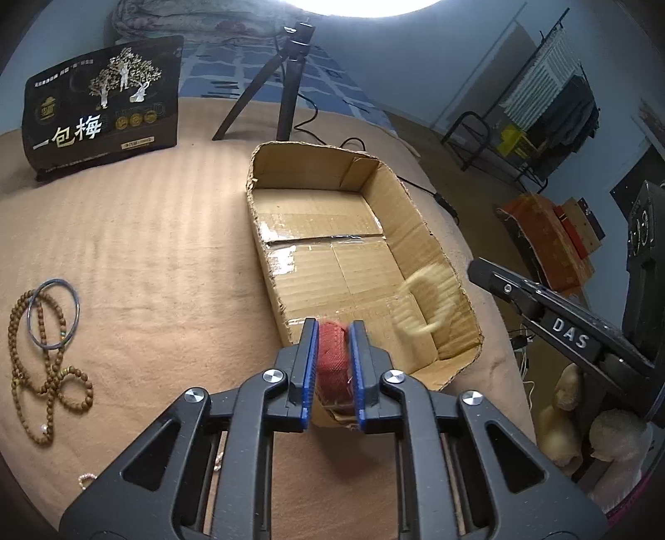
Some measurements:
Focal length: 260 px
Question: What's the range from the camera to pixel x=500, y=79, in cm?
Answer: 137.5 centimetres.

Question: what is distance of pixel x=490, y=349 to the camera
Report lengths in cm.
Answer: 30.2 centimetres.

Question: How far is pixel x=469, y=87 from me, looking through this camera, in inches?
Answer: 58.4 inches.

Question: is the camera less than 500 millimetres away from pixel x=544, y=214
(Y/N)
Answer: N.

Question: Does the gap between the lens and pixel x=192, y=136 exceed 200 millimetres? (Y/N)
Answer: Y.

